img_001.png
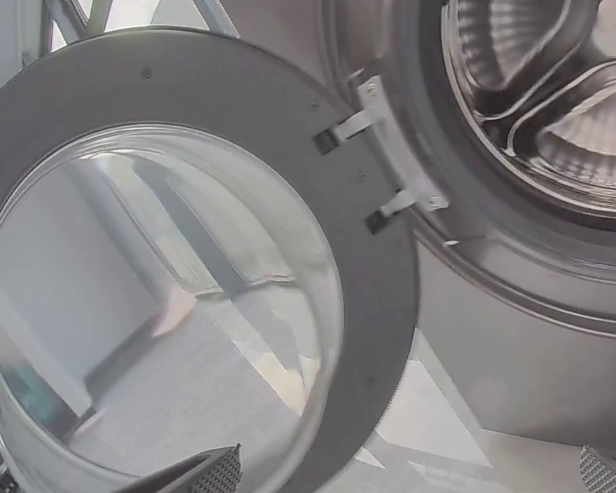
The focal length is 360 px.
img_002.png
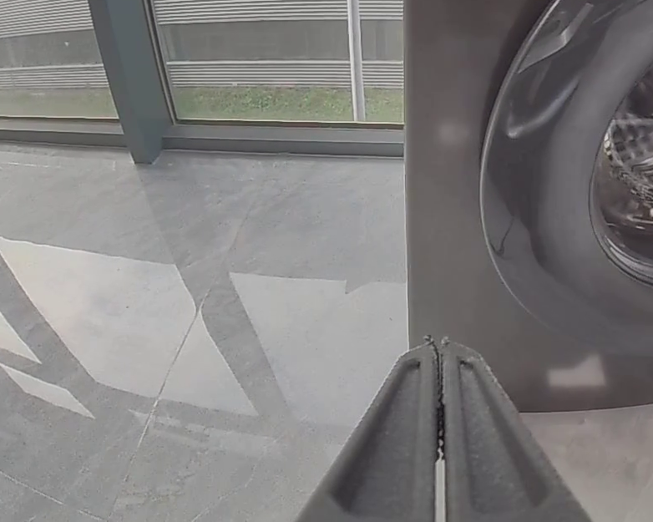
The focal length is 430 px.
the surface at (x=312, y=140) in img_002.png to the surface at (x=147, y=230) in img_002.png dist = 468 millimeters
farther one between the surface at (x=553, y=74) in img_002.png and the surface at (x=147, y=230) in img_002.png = the surface at (x=147, y=230) in img_002.png
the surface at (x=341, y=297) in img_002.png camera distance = 824 millimeters
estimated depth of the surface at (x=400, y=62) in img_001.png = 244 millimeters
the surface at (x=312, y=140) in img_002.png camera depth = 1135 millimeters
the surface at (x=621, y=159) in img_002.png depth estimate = 347 millimeters
